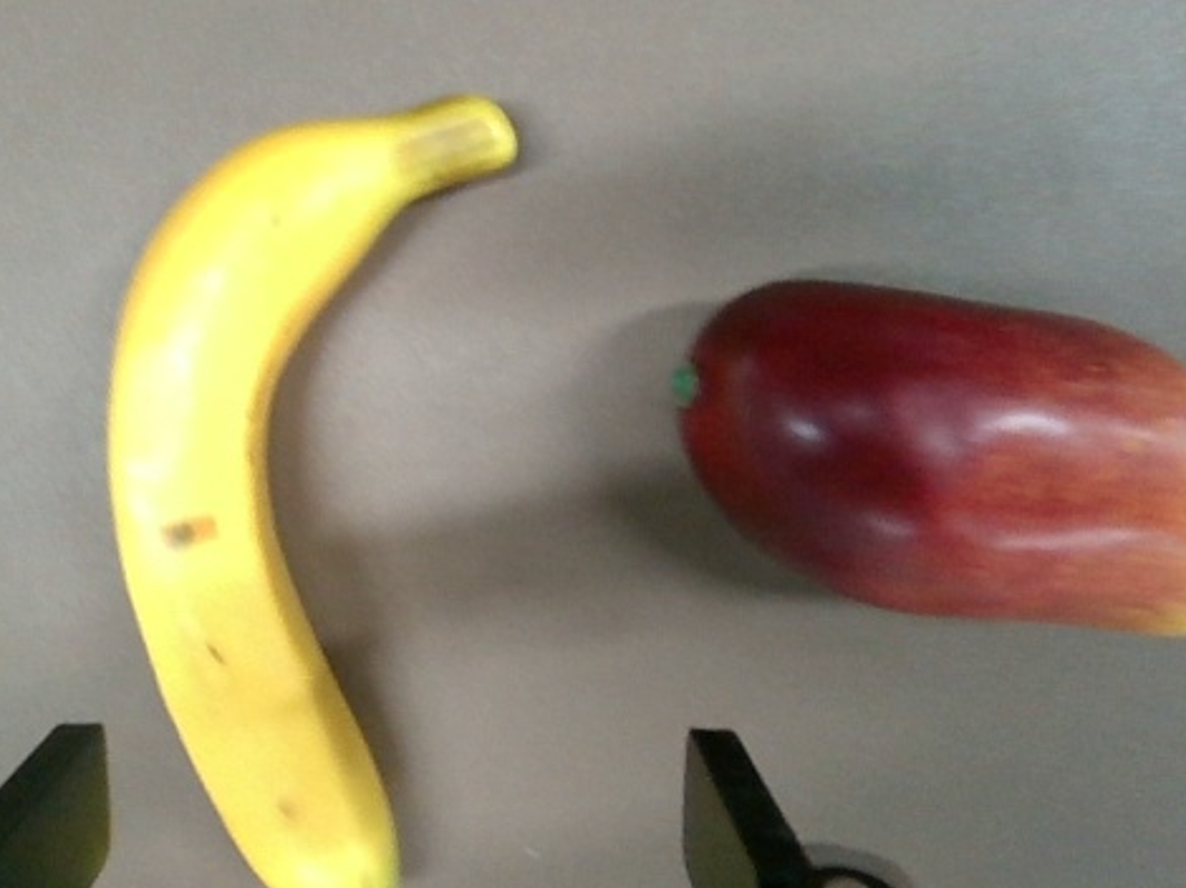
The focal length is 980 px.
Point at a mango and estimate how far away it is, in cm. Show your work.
Position in the image: (967, 452)
Opposite edges: (953, 615), (988, 304)
Apparent size = √((988 − 953)² + (615 − 304)²) = 313 px
Physical size ≈ 6.1 cm
Distance from the camera = focal length × physical size / apparent size = 980 × 6.1 / 313 = 19.1 cm
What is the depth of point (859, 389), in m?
0.179
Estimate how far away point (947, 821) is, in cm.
24.2
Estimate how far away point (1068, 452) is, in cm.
17.5
